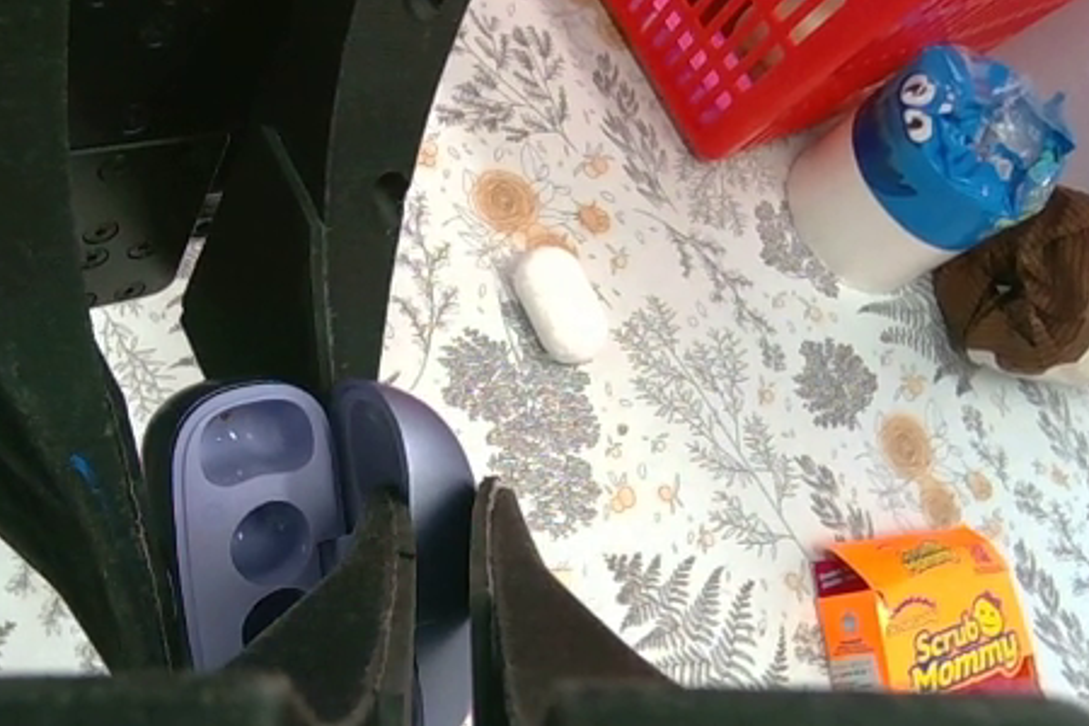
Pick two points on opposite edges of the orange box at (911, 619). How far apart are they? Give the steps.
Real span ≈ 11.1 cm
Edge pixels: (824, 631), (1021, 606)
Span in the image = √((1021 - 824)² + (631 - 606)²) = 199 px
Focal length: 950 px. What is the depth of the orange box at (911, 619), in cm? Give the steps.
Depth = focal length × real span / span in the image = 950 × 11.1 / 199 = 53.0 cm
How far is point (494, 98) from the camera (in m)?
0.564
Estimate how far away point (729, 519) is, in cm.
52.5
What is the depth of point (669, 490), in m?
0.518
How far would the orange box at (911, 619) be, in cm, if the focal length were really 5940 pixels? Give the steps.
Depth = focal length × real span / span in the image = 5940 × 11.1 / 199 = 331.3 cm
